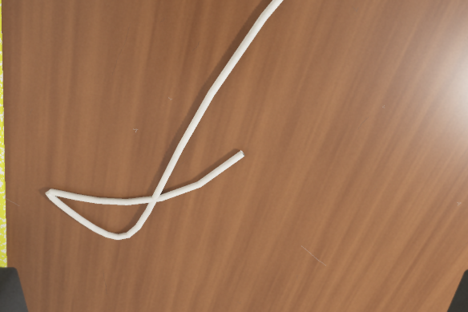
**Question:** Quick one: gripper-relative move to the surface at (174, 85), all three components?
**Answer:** 0.8 inches to the left, 0.5 inches up, 4.5 inches forward

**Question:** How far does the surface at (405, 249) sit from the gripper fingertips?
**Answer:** Roughly 6.7 inches

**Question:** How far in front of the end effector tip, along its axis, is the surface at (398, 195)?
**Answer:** Roughly 4.4 inches

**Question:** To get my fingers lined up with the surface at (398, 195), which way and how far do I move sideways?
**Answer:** 3.5 inches to the right

